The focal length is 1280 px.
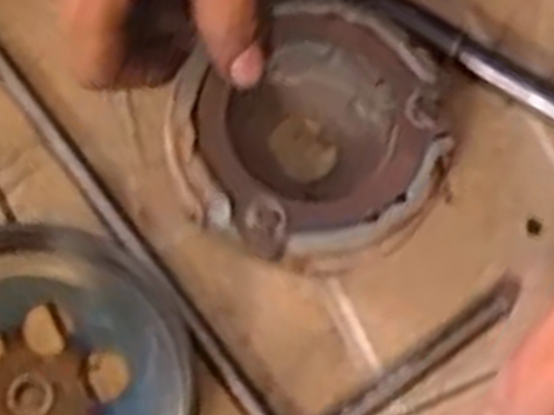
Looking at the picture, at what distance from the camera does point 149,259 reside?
1.578 ft

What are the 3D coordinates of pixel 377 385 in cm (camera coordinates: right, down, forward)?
(3.6, 6.5, 47.2)

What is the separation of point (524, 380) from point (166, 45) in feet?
0.630

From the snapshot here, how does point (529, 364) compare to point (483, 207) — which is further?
point (483, 207)

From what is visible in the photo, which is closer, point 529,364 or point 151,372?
point 529,364

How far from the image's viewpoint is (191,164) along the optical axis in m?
0.461

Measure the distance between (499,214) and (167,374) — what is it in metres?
0.144

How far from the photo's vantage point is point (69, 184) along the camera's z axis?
494 mm

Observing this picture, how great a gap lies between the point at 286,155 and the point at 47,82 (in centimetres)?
9.8

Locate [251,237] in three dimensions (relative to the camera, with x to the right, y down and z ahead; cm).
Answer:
(-0.9, 1.1, 46.1)

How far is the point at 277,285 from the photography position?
49.0 centimetres

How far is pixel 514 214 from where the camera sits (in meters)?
0.506

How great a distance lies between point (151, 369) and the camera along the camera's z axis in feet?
1.529

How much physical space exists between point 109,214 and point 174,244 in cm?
2.8

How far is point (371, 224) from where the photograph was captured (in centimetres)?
46.5

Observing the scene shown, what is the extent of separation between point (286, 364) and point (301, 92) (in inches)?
4.23

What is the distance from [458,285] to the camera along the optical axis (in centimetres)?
49.9

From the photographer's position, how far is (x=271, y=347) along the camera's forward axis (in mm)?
482

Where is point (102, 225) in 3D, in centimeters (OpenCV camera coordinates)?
(-6.7, 0.7, 48.6)

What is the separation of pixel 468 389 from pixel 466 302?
0.034 m
